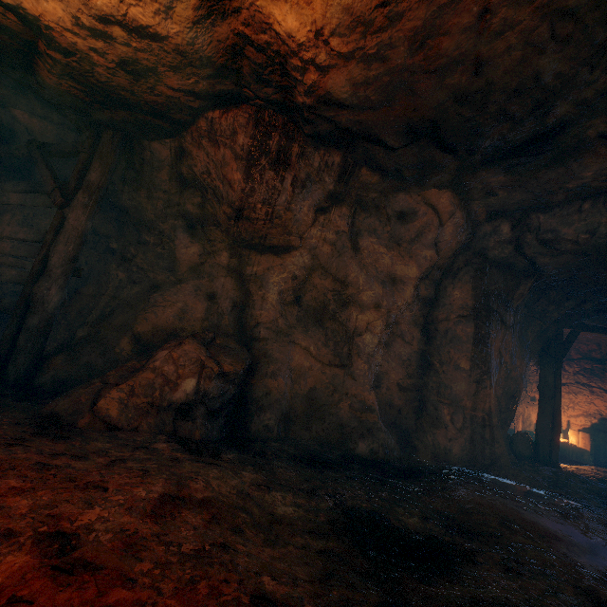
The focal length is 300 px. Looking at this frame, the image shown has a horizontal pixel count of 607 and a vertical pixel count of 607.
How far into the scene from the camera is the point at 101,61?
3.84 meters

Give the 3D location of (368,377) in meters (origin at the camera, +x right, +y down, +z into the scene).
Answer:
(1.24, 1.42, 5.80)

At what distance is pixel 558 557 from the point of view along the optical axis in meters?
2.68

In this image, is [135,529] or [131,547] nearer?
[131,547]

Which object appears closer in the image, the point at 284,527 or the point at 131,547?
the point at 131,547

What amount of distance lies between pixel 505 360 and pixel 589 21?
6834 millimetres

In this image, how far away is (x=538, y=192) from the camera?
5594 mm

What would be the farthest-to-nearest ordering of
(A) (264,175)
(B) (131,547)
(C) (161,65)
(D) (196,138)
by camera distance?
(D) (196,138), (A) (264,175), (C) (161,65), (B) (131,547)

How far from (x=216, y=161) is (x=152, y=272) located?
3089 mm

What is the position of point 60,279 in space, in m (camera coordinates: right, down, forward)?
(-3.83, -0.38, 4.78)

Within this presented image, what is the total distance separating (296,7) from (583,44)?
112 inches

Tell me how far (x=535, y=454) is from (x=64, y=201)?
41.7 feet

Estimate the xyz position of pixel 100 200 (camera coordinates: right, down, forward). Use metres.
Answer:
(-3.46, -1.75, 5.16)

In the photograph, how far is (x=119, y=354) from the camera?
4922mm

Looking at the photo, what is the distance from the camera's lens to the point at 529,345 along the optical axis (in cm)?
864

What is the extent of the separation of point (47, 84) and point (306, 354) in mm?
5854

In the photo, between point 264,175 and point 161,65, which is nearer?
point 161,65

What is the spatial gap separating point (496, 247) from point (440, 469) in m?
4.80

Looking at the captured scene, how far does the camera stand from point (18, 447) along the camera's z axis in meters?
2.58

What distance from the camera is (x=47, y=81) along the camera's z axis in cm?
430

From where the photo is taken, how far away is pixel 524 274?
7.25 m

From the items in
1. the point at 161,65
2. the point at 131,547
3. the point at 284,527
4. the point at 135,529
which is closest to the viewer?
the point at 131,547

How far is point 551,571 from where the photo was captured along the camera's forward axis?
2383 millimetres
